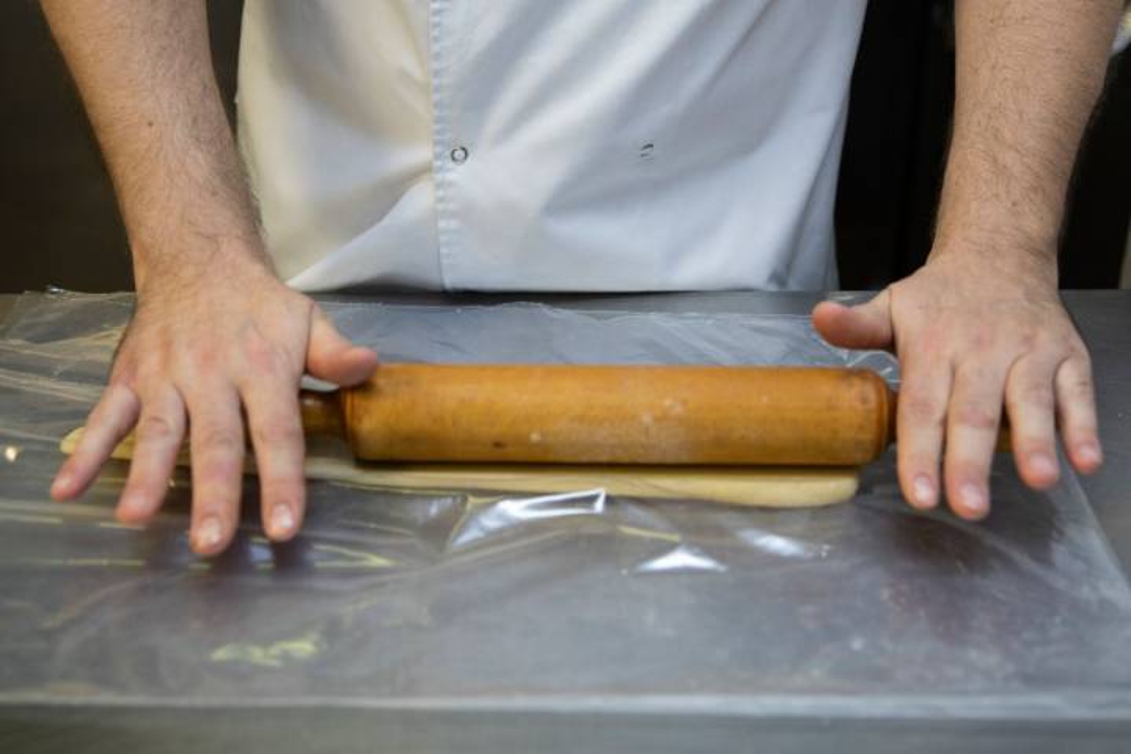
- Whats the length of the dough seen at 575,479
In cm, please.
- 38.5 centimeters
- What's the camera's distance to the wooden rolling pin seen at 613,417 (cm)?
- 82.4 centimeters
